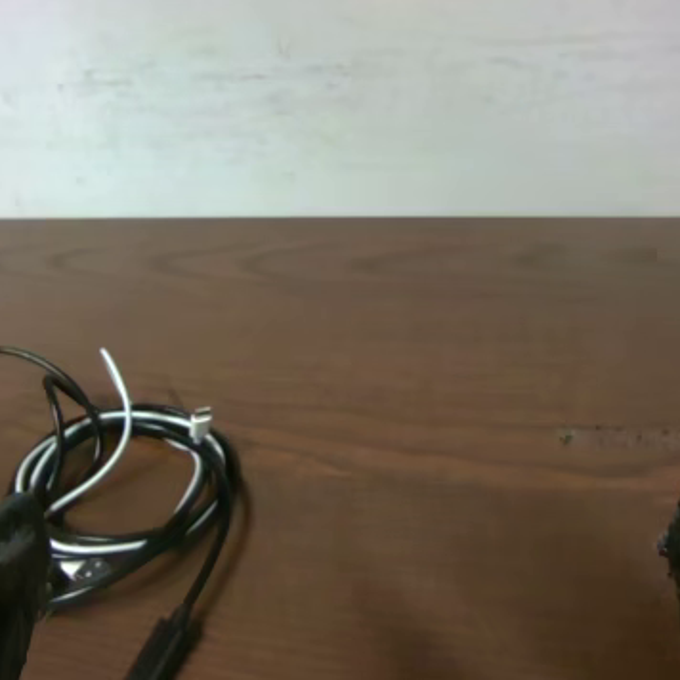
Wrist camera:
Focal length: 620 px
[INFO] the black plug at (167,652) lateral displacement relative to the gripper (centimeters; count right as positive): -7.2
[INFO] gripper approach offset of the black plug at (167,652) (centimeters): 10.0
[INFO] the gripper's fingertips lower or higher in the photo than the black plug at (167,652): higher
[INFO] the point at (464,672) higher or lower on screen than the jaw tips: lower
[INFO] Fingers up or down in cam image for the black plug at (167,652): down
